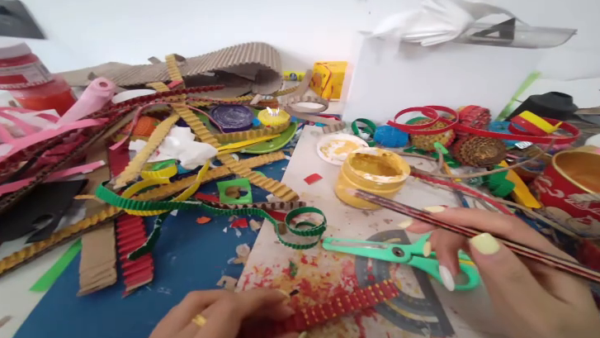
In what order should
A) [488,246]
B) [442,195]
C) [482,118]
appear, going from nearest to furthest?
[488,246], [442,195], [482,118]

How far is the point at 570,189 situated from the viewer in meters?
0.246

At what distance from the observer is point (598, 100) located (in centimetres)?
43.1

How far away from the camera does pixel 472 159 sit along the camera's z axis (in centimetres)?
30.2

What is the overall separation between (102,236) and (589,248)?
1.323 feet

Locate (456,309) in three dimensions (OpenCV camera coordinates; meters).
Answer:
(0.114, 0.134, 0.201)

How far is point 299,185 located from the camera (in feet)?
0.947

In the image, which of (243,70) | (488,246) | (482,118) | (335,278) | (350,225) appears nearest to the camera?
(488,246)

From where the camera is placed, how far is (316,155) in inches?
12.89

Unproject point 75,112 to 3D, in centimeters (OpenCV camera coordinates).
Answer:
(-25.0, -8.5, 29.4)

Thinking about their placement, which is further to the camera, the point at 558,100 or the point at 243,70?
the point at 243,70

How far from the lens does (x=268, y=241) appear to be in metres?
0.233

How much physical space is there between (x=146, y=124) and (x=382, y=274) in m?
0.313

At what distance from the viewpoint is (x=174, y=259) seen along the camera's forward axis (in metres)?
0.227

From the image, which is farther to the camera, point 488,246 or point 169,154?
point 169,154

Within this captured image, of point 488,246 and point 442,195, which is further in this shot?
point 442,195

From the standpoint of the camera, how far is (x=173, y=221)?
0.255 m

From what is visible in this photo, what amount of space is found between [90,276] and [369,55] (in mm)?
385

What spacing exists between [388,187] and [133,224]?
23.8 centimetres

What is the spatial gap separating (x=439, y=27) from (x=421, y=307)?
1.120ft

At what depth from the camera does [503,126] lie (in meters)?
0.345

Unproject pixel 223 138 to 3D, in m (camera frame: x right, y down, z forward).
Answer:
(-0.092, -0.050, 0.315)

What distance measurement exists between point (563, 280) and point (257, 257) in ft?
0.619
